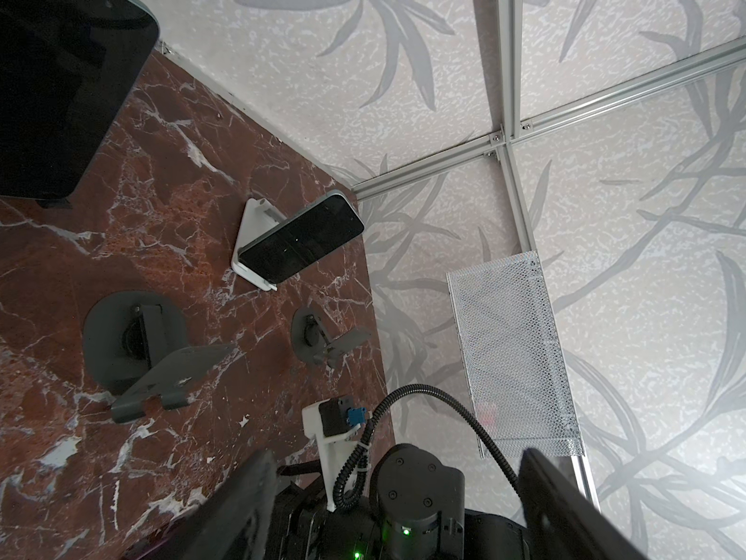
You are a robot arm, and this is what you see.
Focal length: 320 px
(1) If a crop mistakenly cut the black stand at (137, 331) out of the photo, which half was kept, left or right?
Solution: right
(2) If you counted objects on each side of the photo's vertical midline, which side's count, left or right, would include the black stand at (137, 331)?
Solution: left
